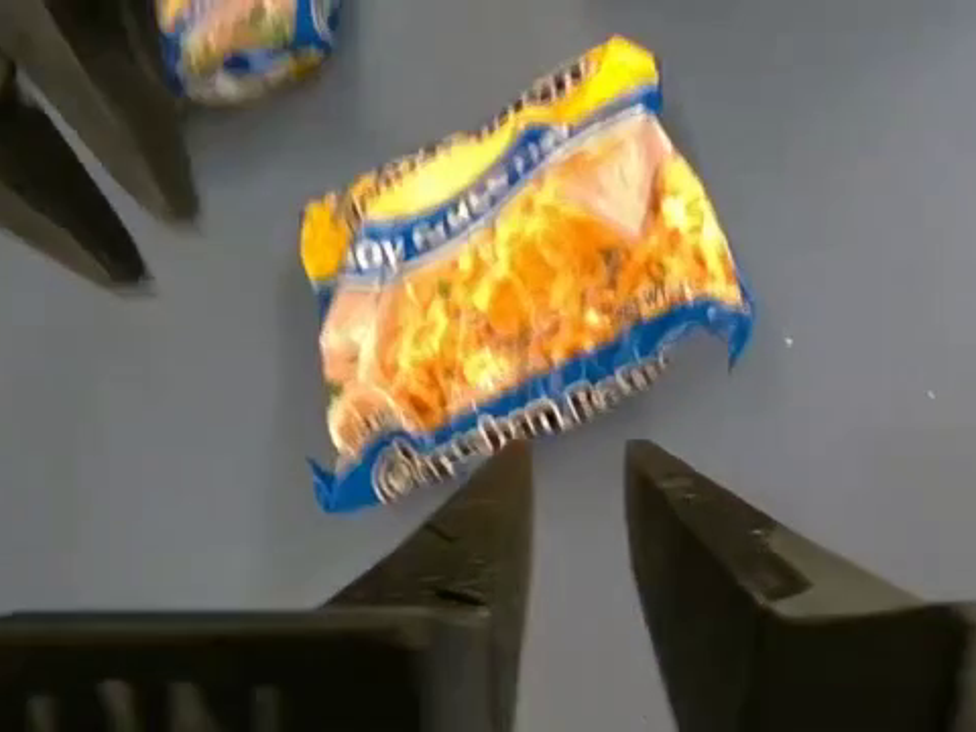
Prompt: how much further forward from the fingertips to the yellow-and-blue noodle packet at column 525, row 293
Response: 5.6 centimeters forward.

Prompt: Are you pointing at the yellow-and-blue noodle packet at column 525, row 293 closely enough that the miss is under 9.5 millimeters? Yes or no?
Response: no

